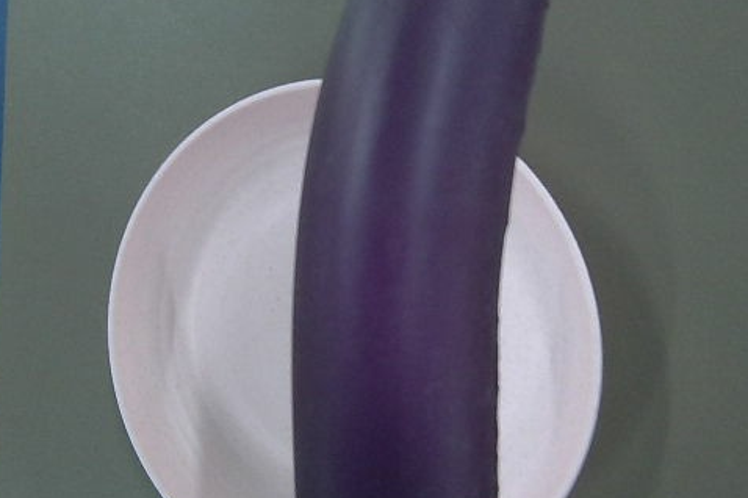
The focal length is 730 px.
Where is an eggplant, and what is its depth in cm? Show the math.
Position in the image: (420, 118)
Endpoints: (297, 255), (498, 272)
Size in the image = sqrt((498 - 297)^2 + (272 - 255)^2) = 202 px
Physical size ≈ 3.5 cm
Depth = focal length * physical size / size in the image = 730 * 3.5 / 202 = 12.6 cm
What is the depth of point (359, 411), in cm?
11.7
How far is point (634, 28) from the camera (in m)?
0.27
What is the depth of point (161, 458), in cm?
31.3
